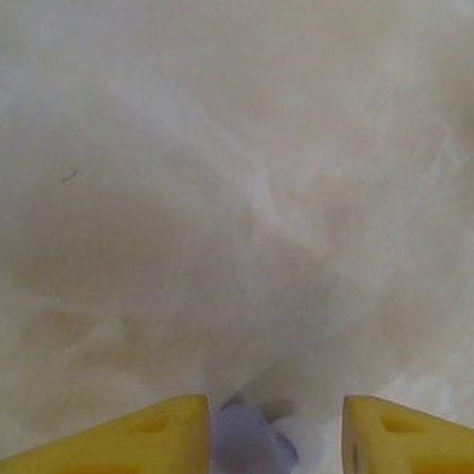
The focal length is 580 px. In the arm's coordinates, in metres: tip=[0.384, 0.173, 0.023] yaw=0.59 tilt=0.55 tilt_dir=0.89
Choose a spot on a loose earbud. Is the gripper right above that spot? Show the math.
Loose earbud: pixel (251, 464)
Going straight down, the gripper lands at: (232, 374)
Error right in the image ≈ -0.001 m
Error up in the image ≈ -0.014 m
Image right, in the arm's axes = (cos(yaw), sin(yaw)) = (cos(0.59), sin(0.59)) = (0.831, 0.556)
Image up, in the arm's axes = (-sin(yaw), cos(yaw)) = (-0.556, 0.831)
Move = error right × image right + error up × image up = -0.001 × (0.831, 0.556) + (-0.014) × (-0.556, 0.831) = (0.007, -0.012) m
Goal = tip + move = (0.384, 0.173) + (0.007, -0.012) = (0.391, 0.161) m
Distance to move = √(0.007² + (-0.012)²) = 0.014 m
Lined up (within 0.02 m)? 0.014 < 0.02, so yes
